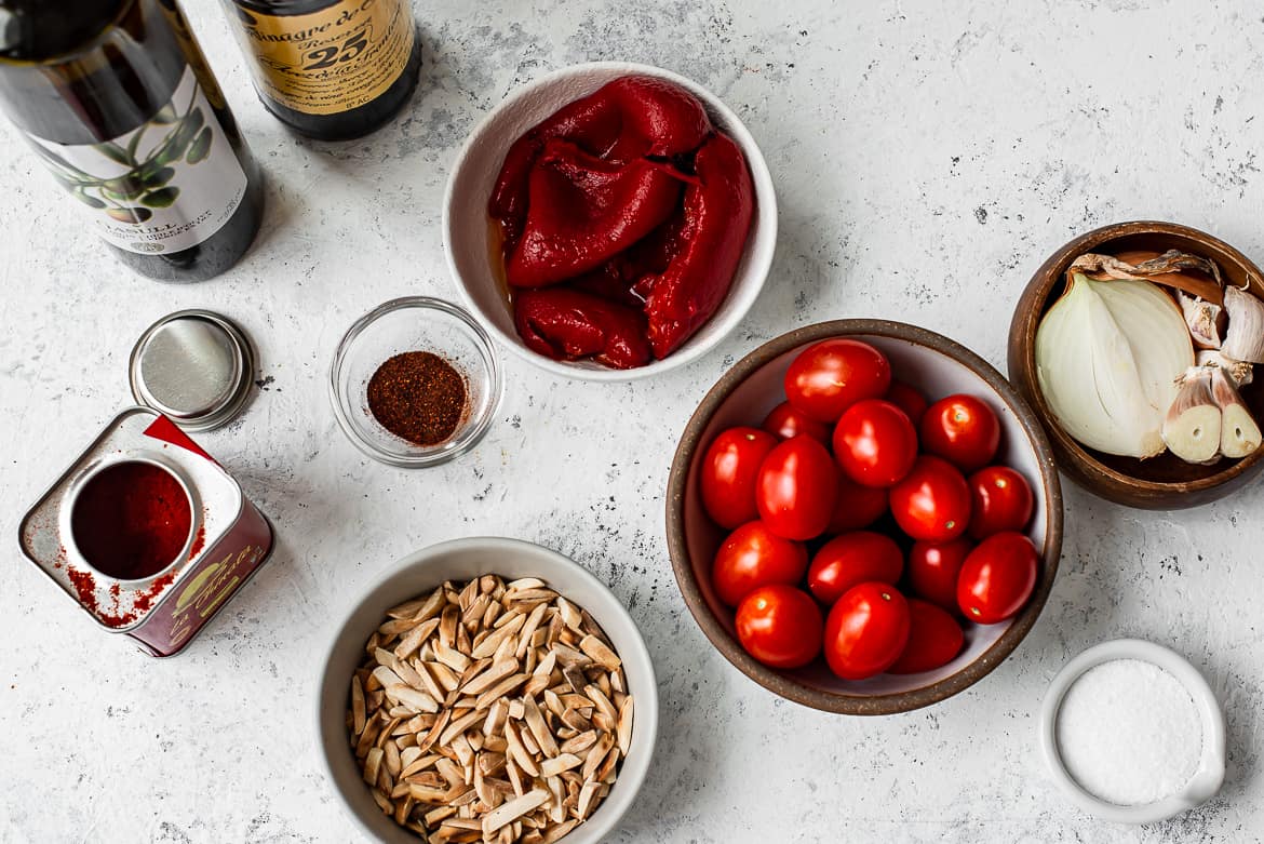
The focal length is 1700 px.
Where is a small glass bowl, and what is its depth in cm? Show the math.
Position in the image: (397, 340)
Edge pixels: (339, 423), (484, 331)
Size in pixels = √((484 - 339)² + (423 - 331)²) = 172 px
Physical size ≈ 6.6 cm
Depth = focal length × physical size / size in pixels = 1700 × 6.6 / 172 = 65.2 cm
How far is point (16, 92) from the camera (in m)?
0.519
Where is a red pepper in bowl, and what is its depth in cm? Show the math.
Position in the image: (622, 223)
Edge pixels: (572, 357), (673, 83)
Size in pixels = √((673 - 572)² + (357 - 83)²) = 292 px
Physical size ≈ 10.8 cm
Depth = focal length × physical size / size in pixels = 1700 × 10.8 / 292 = 62.9 cm
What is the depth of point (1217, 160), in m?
0.671
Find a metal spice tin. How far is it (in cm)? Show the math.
Position in the image: (200, 559)
Edge pixels: (61, 478), (236, 591)
Size in pixels = √((236 - 61)² + (591 - 478)²) = 208 px
Physical size ≈ 7.2 cm
Depth = focal length × physical size / size in pixels = 1700 × 7.2 / 208 = 58.8 cm
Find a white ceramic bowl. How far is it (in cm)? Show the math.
Position in the image: (480, 224)
Edge pixels: (448, 184), (770, 254)
Size in pixels = √((770 - 448)² + (254 - 184)²) = 330 px
Physical size ≈ 12.3 cm
Depth = focal length × physical size / size in pixels = 1700 × 12.3 / 330 = 63.4 cm
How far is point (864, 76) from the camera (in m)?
0.671
